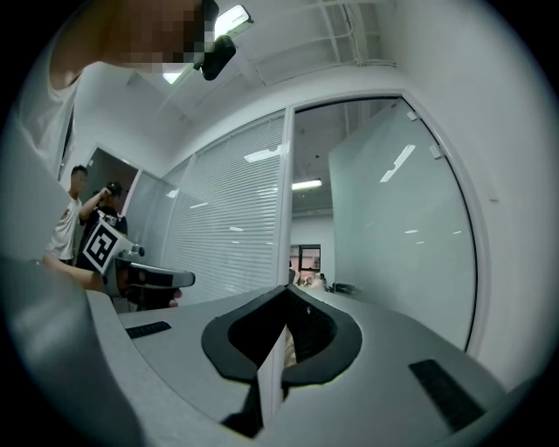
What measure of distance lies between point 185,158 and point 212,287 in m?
1.677

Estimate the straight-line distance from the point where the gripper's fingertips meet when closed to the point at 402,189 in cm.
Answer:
73.5

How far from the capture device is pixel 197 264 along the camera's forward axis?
2.543 ft

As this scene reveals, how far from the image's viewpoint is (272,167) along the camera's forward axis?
769mm

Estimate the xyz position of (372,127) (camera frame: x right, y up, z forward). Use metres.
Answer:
(0.610, 0.627, 0.656)

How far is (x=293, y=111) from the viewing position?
922mm

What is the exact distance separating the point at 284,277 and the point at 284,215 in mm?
313

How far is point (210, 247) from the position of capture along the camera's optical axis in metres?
0.767

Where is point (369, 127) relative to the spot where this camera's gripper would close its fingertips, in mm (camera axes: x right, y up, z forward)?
(598, 685, 563)

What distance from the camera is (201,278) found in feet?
2.396

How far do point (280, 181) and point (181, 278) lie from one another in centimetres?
65.1

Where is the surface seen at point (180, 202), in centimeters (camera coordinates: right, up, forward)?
(-99.0, 18.3, 111.5)

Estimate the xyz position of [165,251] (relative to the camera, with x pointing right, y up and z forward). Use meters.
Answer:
(-1.093, -0.290, 1.004)

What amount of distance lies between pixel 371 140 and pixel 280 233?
2.612 ft

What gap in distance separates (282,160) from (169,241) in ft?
3.980

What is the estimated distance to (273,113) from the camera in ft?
3.187

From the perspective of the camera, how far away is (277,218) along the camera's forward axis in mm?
660

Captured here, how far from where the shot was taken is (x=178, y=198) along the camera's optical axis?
1.165 metres

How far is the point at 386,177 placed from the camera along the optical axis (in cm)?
55.2

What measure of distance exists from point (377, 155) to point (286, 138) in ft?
2.027
